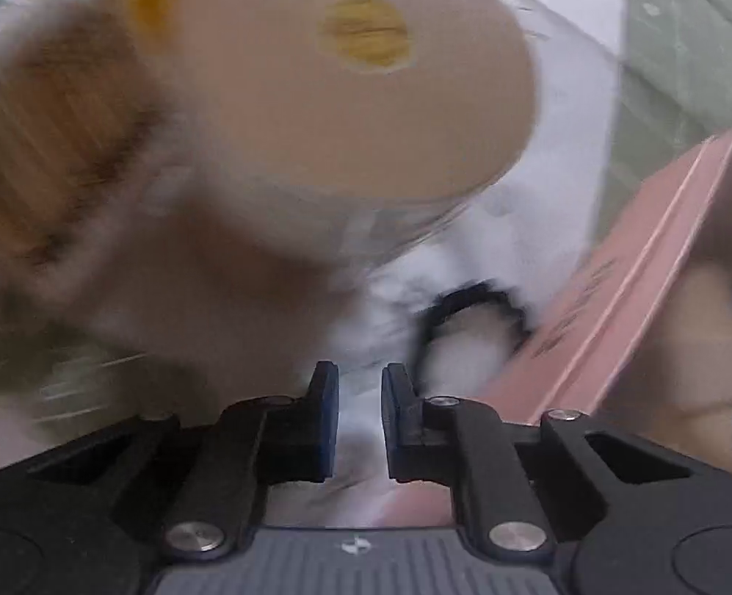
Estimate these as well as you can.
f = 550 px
- Depth-wise, the surface at (x=45, y=270) or the jar lid at (x=349, y=59): which comes first?
A. the jar lid at (x=349, y=59)
B. the surface at (x=45, y=270)
- A. the jar lid at (x=349, y=59)
- Determine whether the surface at (x=535, y=394) is positioned farther from the camera than the surface at (x=675, y=86).
A. No
B. Yes
- A. No
- How far off is the surface at (x=696, y=80) from whoever took this picture?
A. 48.1 centimetres
B. 29.3 centimetres
- B. 29.3 centimetres
- Distance of the surface at (x=539, y=541) from the lens?
A. 5.7 centimetres
B. 2.9 centimetres
- A. 5.7 centimetres
- I'd like to know the distance between the jar lid at (x=349, y=59) and the surface at (x=675, y=86).
A. 13.2 centimetres
B. 19.4 centimetres
C. 41.6 centimetres
D. 28.4 centimetres
- D. 28.4 centimetres
- Camera-to-surface at (x=429, y=17) range?
A. 17.9 centimetres
B. 9.7 centimetres
- B. 9.7 centimetres
- does the surface at (x=270, y=282) sit further than 7 centimetres away from the lens
A. Yes
B. No
- A. Yes
